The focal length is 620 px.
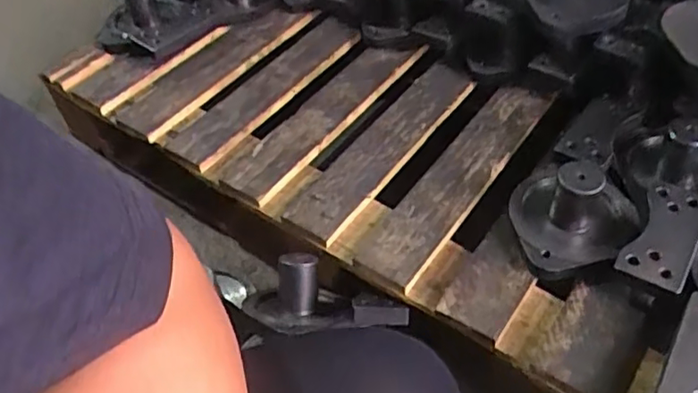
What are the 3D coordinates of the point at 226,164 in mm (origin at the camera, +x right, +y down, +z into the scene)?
(-168, -43, 850)

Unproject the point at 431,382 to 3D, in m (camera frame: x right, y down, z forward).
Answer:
(0.037, 0.084, 0.277)

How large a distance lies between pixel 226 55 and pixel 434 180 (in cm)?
46.2

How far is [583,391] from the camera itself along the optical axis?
59.9cm

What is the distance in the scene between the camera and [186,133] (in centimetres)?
93.1

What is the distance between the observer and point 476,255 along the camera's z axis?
2.305 ft

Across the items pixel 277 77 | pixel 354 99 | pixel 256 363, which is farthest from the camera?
pixel 277 77

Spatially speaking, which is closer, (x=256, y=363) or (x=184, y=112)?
(x=256, y=363)

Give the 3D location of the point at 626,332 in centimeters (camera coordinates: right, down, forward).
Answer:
(28.8, 14.1, 64.0)

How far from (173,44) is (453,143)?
1.620 feet

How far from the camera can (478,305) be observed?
25.99 inches

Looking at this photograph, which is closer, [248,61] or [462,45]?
[462,45]

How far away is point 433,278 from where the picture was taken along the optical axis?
708mm

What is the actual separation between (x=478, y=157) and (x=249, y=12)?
1.954 feet

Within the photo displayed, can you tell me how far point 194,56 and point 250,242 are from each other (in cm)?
33.4

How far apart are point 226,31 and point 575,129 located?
628 millimetres

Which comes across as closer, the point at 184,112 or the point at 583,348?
the point at 583,348

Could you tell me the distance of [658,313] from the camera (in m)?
0.646

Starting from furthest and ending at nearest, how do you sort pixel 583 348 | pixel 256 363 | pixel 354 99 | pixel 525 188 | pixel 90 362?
pixel 354 99 > pixel 525 188 > pixel 583 348 > pixel 256 363 > pixel 90 362

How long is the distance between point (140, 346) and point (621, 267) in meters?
0.546

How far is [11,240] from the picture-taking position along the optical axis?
0.180 metres

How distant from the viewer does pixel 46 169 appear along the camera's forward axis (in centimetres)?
20.7

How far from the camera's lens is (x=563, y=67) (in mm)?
864
